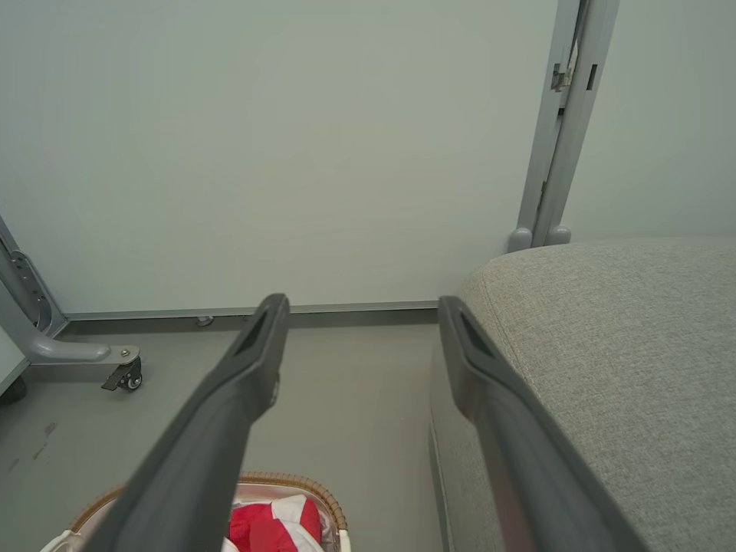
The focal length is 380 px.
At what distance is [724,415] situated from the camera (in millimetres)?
224

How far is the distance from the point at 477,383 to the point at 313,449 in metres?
0.586

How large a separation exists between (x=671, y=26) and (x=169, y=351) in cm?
104.0

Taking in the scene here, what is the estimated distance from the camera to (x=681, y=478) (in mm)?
204

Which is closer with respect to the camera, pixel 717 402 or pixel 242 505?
pixel 717 402

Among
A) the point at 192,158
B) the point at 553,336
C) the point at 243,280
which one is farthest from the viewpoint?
the point at 243,280

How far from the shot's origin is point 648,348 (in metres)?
0.277

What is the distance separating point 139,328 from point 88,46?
59.2 centimetres

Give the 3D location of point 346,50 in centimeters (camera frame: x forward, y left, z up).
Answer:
(53.6, 3.1, 32.6)

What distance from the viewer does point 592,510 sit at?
55 millimetres

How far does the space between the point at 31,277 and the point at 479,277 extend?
2.806 ft

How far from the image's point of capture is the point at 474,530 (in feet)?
0.975

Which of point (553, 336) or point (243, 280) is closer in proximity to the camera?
point (553, 336)

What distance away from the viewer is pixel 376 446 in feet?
1.964

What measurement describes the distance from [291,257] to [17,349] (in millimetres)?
534

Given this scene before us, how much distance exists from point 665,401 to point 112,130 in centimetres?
75.9

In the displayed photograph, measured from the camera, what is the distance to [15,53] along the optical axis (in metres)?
0.505

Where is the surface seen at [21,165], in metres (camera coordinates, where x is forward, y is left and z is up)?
(0.599, 0.598, 0.192)

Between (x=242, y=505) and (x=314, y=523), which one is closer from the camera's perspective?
(x=314, y=523)

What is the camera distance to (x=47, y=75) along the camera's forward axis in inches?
20.73

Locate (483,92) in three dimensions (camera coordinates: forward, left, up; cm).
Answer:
(57.5, -17.6, 28.0)

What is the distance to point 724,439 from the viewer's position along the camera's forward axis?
21.3 centimetres

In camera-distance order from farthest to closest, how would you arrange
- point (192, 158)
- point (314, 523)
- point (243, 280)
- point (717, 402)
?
1. point (243, 280)
2. point (192, 158)
3. point (314, 523)
4. point (717, 402)
